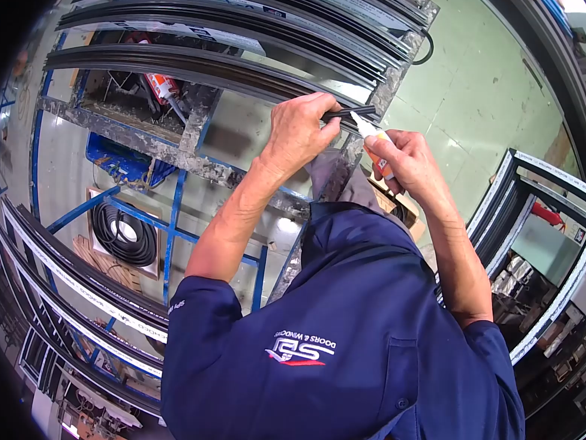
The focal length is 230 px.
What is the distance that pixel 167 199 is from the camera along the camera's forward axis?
1.313m

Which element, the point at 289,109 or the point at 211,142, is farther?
the point at 211,142

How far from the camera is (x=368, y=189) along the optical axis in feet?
1.904

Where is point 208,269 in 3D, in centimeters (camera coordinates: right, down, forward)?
(-12.3, 7.0, 31.3)

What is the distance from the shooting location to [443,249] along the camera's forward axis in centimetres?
28.0

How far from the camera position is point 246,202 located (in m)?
0.304

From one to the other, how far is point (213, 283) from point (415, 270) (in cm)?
30.8

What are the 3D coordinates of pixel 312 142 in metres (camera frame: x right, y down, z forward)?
(0.023, -0.097, 0.279)

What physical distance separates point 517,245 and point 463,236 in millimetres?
2250

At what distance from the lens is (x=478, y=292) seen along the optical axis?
0.834 feet

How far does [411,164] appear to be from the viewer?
0.807ft

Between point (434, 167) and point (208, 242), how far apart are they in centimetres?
32.5

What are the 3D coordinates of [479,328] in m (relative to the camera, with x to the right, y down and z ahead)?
(0.264, 0.162, 0.225)

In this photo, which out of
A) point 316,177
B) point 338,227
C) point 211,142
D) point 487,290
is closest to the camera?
point 487,290

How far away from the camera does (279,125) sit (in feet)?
0.924

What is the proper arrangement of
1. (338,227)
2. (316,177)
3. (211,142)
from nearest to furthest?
(338,227)
(316,177)
(211,142)

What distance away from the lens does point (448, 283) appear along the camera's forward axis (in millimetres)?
290

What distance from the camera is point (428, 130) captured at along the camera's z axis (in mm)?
1178

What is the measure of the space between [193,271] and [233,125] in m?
1.073

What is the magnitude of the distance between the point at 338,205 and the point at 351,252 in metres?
0.182

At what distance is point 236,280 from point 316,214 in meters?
1.273

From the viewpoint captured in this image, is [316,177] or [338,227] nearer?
[338,227]
